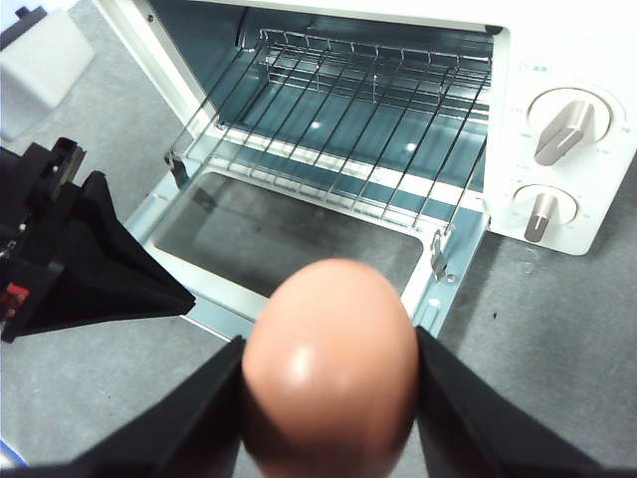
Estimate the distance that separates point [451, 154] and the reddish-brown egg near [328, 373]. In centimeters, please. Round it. About 34cm.
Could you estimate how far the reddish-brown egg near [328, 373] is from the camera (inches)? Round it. The camera is 4in from the reddish-brown egg near [328, 373].
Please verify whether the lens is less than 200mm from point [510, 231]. no
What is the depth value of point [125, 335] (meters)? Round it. Close to 0.39m.
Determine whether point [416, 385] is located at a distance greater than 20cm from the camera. no
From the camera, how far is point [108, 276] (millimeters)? Around 229mm.
